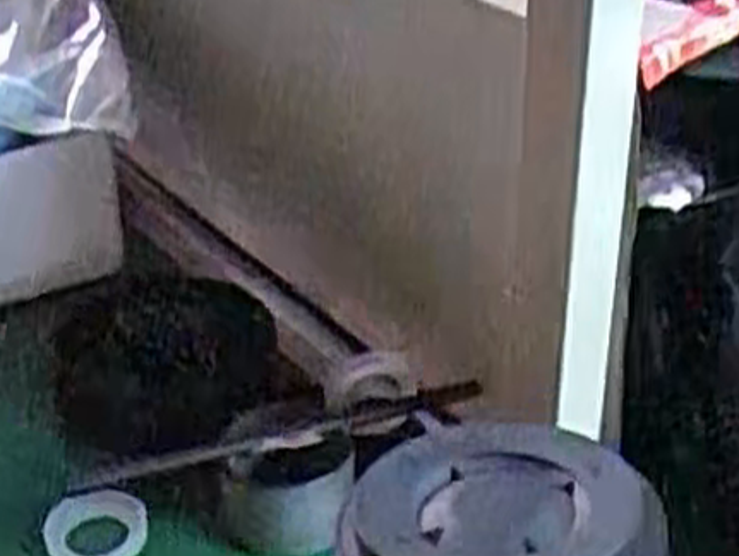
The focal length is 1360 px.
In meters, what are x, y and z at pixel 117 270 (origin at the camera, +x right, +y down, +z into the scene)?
(-0.183, -0.006, 0.983)

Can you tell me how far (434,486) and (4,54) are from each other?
47.1 cm

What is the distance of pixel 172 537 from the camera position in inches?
30.98

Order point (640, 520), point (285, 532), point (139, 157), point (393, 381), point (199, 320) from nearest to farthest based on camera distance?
1. point (640, 520)
2. point (285, 532)
3. point (393, 381)
4. point (199, 320)
5. point (139, 157)

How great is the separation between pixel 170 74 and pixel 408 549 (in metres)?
0.536

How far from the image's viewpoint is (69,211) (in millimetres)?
953

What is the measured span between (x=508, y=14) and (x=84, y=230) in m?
0.415

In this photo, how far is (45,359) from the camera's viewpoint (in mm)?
1027

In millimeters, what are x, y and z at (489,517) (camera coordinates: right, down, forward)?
(46, 92, 527)

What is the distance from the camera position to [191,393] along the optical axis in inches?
38.97

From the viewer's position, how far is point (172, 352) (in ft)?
3.209

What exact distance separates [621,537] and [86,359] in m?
0.593

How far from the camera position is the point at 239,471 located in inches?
29.25

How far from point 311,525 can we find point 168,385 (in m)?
0.288

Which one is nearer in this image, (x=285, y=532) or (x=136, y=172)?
(x=285, y=532)

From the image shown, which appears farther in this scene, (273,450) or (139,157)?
(139,157)

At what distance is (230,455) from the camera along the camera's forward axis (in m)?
0.737

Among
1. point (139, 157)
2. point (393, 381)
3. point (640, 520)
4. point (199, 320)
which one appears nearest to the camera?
point (640, 520)

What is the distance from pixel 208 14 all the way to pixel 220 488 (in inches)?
11.67

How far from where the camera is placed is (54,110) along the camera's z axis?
81.8 cm

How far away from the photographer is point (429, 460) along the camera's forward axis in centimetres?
56.5

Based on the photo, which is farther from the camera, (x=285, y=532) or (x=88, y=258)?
(x=88, y=258)

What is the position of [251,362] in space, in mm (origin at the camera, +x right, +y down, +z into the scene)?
(-83, 60, 953)
